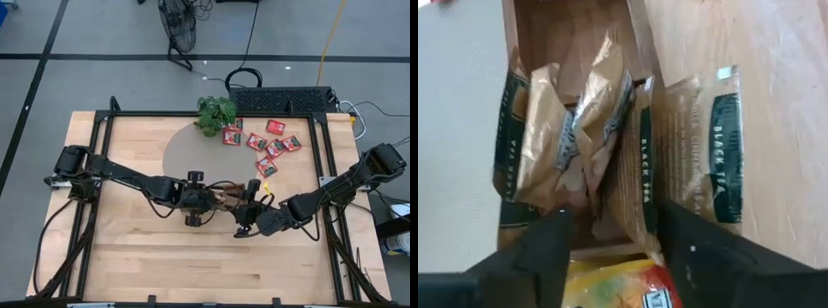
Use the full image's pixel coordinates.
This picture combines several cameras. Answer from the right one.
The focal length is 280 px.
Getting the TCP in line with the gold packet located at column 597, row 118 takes 0.006 m to the left and 0.034 m up.
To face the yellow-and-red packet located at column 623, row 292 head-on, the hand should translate 0.006 m to the right and 0.039 m down.
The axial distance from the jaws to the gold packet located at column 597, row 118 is 0.006 m.
